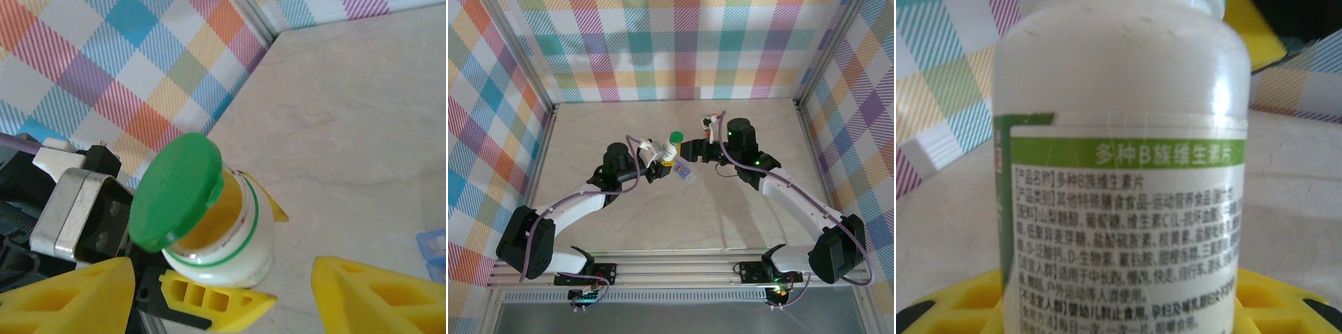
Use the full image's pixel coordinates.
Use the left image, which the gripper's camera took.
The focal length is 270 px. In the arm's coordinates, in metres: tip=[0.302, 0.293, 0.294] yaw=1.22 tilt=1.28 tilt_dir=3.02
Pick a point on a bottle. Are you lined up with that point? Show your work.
Bottle: at (233, 254)
Spot straight below the gripper: (224, 271)
Offset right in the picture ~ 0.002 m
Offset up in the picture ~ 0.007 m
Picture right, in the arm's axes = (cos(yaw), sin(yaw)) = (cos(1.22), sin(1.22)) = (0.344, 0.939)
Picture up, in the arm's axes = (-sin(yaw), cos(yaw)) = (-0.939, 0.344)
Move = offset right * picture right + offset up * picture up = 0.002 * (0.344, 0.939) + 0.007 * (-0.939, 0.344) = (-0.006, 0.004) m
Target = tip + move = (0.302, 0.293) + (-0.006, 0.004) = (0.296, 0.297) m
Distance to move = sqrt((-0.006)**2 + 0.004**2) = 0.007 m
Lined up (within 0.02 m)? 0.007 < 0.02, so yes
